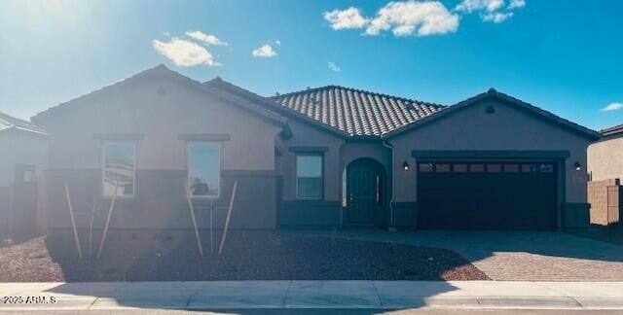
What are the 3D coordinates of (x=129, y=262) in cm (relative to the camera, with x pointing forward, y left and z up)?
(1127, 400, -232)

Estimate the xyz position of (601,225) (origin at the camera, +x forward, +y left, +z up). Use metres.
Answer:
(18.88, -10.67, -2.49)

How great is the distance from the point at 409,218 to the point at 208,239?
694cm

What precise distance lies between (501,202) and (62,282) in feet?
44.8

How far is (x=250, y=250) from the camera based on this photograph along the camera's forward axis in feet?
40.7

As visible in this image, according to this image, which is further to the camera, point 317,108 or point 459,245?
point 317,108

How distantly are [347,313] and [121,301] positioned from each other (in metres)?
3.69

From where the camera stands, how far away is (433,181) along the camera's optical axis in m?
17.6

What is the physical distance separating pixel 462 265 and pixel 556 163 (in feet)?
27.7

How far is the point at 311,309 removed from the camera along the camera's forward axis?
25.8 feet

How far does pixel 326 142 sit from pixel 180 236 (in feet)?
19.6

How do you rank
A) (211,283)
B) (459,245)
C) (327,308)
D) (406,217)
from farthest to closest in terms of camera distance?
(406,217) → (459,245) → (211,283) → (327,308)

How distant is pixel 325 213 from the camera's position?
17.5 metres

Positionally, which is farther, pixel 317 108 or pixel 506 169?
pixel 317 108

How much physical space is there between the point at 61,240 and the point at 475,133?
1316 cm

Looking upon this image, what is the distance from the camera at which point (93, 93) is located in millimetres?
14992

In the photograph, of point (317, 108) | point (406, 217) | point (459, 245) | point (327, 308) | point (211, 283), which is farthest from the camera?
point (317, 108)

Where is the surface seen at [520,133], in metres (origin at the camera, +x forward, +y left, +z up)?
(17.25, -7.03, 0.80)

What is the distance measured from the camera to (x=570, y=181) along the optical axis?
1717 cm

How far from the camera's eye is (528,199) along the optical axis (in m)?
17.5

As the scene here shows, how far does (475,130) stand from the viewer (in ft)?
56.6

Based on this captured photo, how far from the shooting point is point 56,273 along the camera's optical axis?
10.3m

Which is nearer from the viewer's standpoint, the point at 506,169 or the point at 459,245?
the point at 459,245
